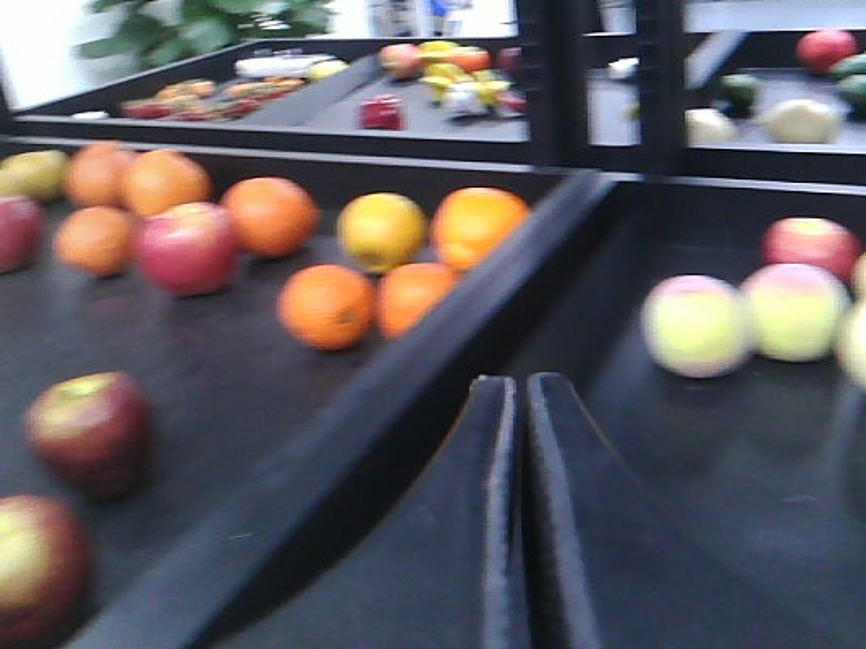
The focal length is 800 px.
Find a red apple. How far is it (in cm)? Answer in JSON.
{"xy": [88, 423], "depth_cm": 51.9}
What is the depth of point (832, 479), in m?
0.511
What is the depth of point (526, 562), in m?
0.112
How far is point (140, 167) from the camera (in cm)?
101.6
